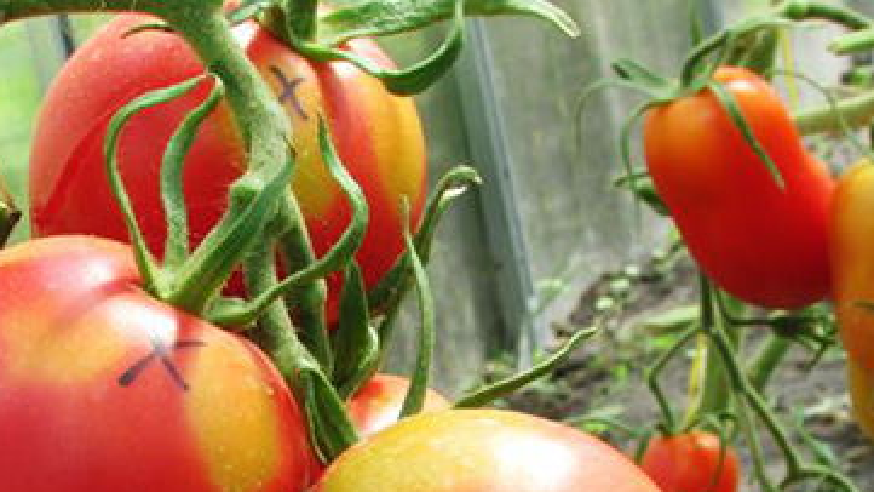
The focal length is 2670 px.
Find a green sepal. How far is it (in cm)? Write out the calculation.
Position in the image: (119, 182)
Opposite edges: (144, 95), (144, 282)
Span in pixels = 282 − 95 = 187 px
Physical span ≈ 3.1 cm
Depth = focal length × physical span / span in pixels = 2670 × 3.1 / 187 = 44.3 cm
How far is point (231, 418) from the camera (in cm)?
43.6
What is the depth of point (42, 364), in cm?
43.4
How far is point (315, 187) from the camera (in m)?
0.489
